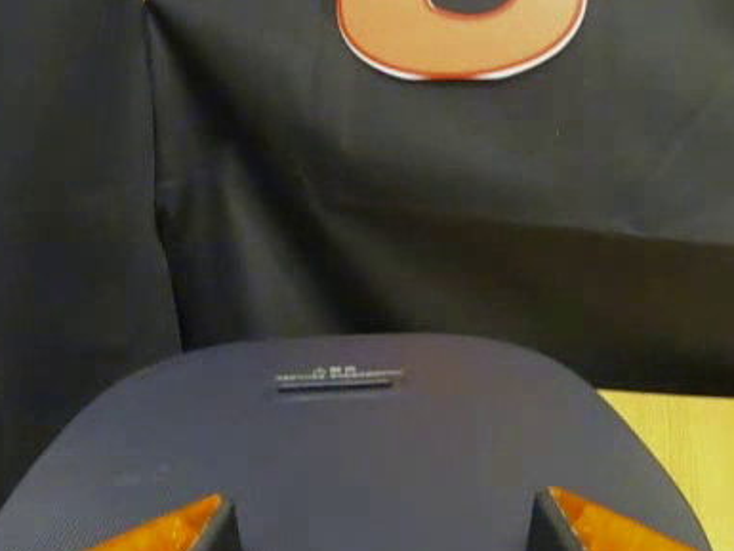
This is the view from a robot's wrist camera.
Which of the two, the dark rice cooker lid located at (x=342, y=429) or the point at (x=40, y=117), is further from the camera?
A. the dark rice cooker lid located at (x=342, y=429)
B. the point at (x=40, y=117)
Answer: B
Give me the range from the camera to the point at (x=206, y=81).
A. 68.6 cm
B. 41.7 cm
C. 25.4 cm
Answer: A
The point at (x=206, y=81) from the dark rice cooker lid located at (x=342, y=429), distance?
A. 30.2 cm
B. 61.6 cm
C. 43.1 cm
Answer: B
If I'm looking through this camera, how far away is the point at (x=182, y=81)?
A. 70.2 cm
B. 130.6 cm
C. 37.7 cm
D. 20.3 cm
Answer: A
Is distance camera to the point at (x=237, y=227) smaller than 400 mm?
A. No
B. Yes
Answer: A
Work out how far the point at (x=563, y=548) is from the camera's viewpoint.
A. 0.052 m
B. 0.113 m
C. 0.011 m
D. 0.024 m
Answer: B
